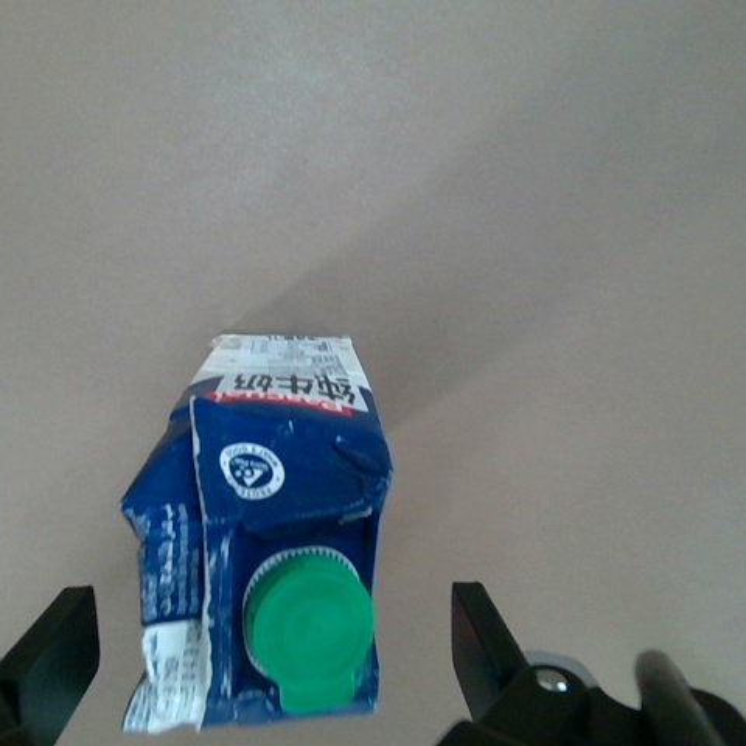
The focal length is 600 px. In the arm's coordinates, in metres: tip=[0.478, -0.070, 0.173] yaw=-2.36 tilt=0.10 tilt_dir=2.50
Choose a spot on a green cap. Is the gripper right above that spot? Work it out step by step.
Green cap: at (308, 606)
Spot straight below the gripper: (274, 594)
Error right in the image ≈ 0.009 m
Error up in the image ≈ 0.008 m
Image right, in the arm's axes = (cos(yaw), sin(yaw)) = (cos(-2.36), sin(-2.36)) = (-0.710, -0.704)
Image up, in the arm's axes = (-sin(yaw), cos(yaw)) = (0.704, -0.710)
Move = error right × image right + error up × image up = 0.009 × (-0.710, -0.704) + 0.008 × (0.704, -0.710) = (-0.001, -0.012) m
Target = tip + move = (0.478, -0.070) + (-0.001, -0.012) = (0.477, -0.082) m
Length of the move = √((-0.001)² + (-0.012)²) = 0.012 m
Lined up (within 0.02 m)? 0.012 < 0.02, so yes
